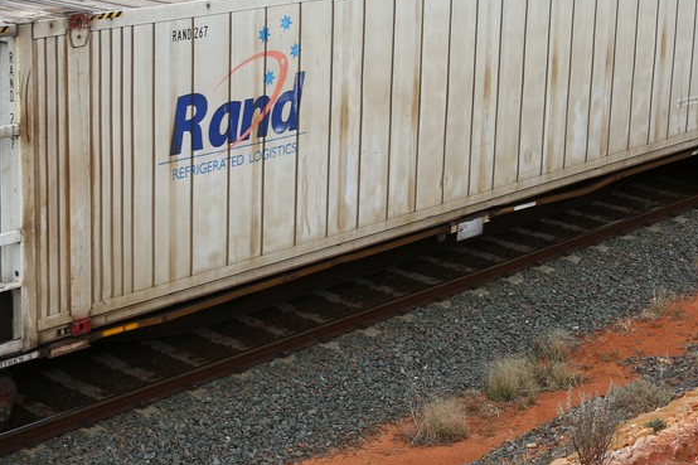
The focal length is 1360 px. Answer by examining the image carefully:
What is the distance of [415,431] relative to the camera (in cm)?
1063

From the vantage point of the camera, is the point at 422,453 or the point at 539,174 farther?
the point at 539,174

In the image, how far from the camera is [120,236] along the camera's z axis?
10.0 m

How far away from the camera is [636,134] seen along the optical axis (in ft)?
49.7

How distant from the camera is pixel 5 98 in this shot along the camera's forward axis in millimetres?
9022

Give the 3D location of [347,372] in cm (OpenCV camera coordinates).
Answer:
(-2, 117, 1152)

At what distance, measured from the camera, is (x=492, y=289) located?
1356 centimetres

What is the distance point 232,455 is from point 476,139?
4407 millimetres

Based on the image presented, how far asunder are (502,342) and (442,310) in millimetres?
764

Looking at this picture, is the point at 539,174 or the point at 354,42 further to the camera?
the point at 539,174

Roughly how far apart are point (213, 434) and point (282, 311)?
2568 millimetres

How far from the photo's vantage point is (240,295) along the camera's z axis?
37.3 feet

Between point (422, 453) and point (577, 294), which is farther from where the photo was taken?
point (577, 294)

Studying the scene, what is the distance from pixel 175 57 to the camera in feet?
33.1

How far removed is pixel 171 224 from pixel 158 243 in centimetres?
18

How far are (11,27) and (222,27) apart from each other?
199 cm

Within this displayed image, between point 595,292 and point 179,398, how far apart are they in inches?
190

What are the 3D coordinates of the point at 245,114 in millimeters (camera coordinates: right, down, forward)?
(-824, -938, 10712)

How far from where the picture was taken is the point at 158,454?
32.6ft

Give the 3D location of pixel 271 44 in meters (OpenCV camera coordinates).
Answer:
(-0.62, -1.50, 10.75)

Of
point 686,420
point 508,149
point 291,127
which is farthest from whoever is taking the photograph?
point 508,149

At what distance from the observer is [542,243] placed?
1497 centimetres

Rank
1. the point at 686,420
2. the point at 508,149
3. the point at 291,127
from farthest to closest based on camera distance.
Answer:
the point at 508,149, the point at 291,127, the point at 686,420
